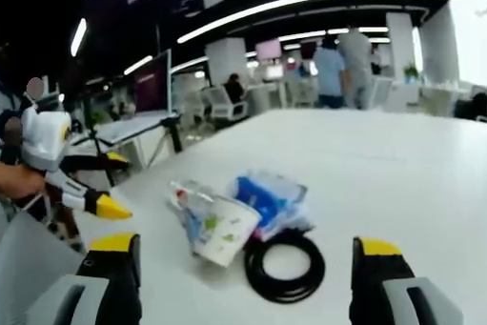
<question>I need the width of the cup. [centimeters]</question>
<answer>5.9 centimeters</answer>
